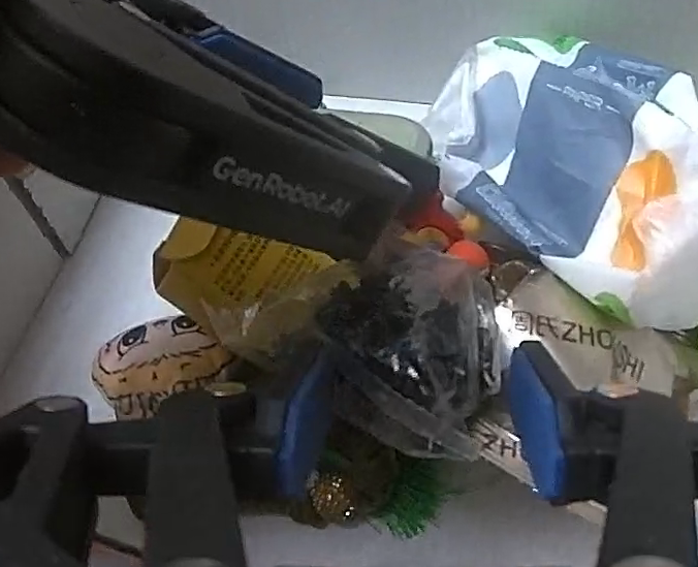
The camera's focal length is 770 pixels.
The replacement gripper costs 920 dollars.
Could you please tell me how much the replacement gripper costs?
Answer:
The replacement gripper costs 920 dollars.
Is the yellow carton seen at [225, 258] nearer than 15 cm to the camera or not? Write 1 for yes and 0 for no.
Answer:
0
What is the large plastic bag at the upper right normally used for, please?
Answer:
Carrying or holding items.
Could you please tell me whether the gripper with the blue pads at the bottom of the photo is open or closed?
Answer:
It is open.
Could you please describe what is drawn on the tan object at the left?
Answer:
It has a cartoon-like face with large eyes drawn on it.
